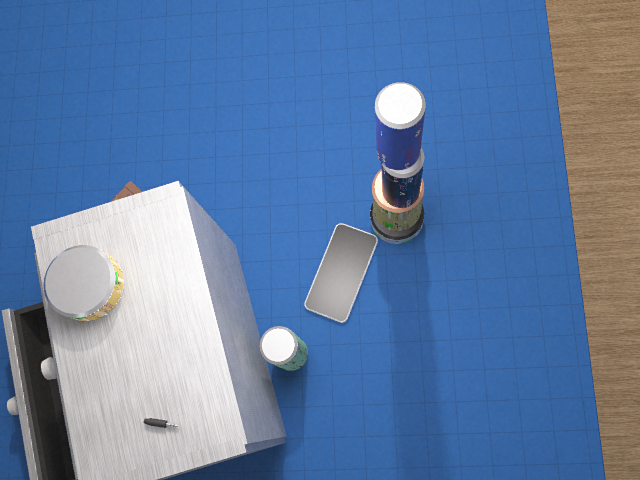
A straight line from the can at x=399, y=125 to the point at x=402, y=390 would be 48.4 cm long.
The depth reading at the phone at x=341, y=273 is 110.0 cm.
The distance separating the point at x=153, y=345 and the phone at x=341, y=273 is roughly 38.1 cm.
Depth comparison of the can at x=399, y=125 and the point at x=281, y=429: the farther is the point at x=281, y=429.
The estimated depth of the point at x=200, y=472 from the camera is 105.4 cm.
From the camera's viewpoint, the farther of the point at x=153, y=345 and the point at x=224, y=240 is the point at x=224, y=240.
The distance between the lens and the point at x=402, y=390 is 105.5 cm.
